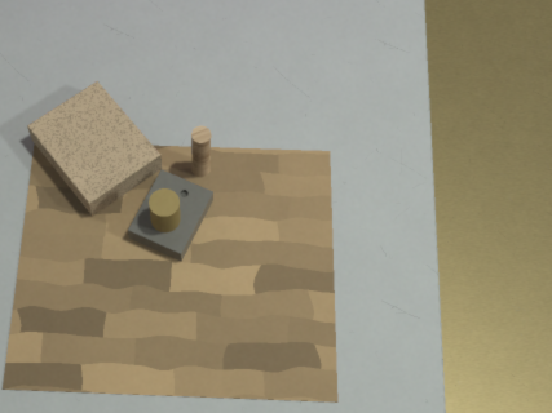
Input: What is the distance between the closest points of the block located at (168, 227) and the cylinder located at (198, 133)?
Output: 1.8 cm
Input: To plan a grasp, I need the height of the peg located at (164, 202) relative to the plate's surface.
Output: 4.0 cm
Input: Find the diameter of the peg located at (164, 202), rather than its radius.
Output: 2.9 cm
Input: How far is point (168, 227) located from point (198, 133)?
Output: 9.6 cm
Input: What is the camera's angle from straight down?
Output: 25 deg
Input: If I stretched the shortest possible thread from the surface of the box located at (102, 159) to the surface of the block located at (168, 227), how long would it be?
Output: 0.9 cm
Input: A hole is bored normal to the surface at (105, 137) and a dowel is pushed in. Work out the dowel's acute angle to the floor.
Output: 90 deg
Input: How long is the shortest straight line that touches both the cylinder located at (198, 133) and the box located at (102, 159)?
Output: 3.1 cm
